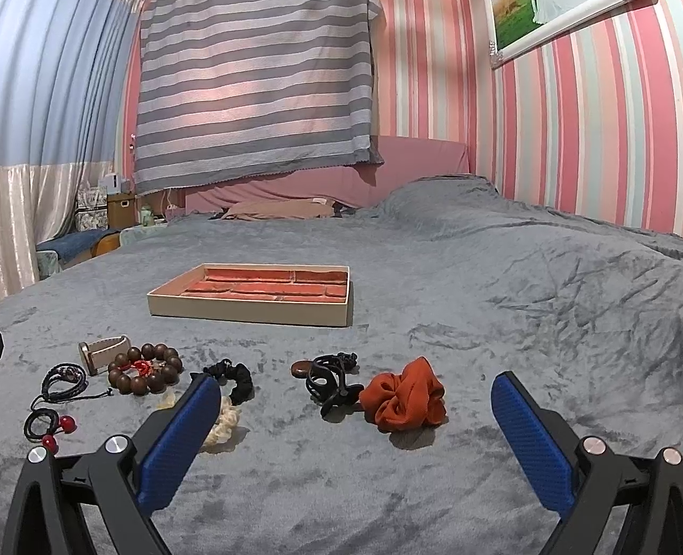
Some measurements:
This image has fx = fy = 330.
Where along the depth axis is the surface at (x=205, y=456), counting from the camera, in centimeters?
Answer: 22 cm
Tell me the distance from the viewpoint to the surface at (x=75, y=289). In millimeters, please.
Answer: 592 mm
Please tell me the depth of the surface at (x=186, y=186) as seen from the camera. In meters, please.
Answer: 2.03 m
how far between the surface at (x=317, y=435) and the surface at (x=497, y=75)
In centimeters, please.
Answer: 218 cm
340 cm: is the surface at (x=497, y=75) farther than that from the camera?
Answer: No
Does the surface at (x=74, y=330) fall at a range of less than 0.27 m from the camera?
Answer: No
